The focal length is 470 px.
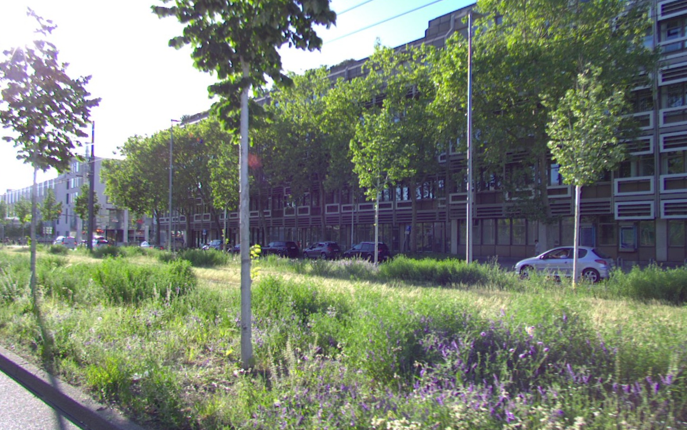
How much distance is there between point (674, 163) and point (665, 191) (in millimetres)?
9140

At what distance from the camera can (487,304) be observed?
8803 mm

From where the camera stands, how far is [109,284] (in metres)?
9.74

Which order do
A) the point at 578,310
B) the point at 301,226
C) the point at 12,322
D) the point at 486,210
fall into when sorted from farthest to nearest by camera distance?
the point at 301,226 > the point at 486,210 > the point at 578,310 > the point at 12,322

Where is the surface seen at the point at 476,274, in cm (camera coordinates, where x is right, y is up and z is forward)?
(369, -162, 1300)

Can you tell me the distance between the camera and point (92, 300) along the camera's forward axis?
366 inches

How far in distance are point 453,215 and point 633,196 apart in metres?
13.5

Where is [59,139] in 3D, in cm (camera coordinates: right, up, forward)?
(-623, 161, 1041)

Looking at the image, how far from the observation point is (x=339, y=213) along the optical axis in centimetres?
5164

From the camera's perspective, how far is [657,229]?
97.8 ft

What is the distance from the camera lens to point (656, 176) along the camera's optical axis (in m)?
29.0

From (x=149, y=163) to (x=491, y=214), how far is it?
3883 cm

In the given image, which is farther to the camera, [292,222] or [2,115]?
[292,222]

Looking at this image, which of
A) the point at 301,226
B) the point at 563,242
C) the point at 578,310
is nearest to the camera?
the point at 578,310

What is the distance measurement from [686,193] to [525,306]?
2726 centimetres

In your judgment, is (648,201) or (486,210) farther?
(486,210)

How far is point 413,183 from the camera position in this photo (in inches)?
1265

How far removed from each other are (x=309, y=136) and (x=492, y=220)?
18281mm

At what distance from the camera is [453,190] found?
4029 centimetres

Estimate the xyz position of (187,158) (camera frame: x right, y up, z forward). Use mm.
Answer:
(-17800, 6222, 53963)

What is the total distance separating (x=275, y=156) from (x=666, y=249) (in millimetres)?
31464

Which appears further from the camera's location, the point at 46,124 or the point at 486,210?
the point at 486,210

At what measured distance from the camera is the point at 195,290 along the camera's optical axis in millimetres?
8684
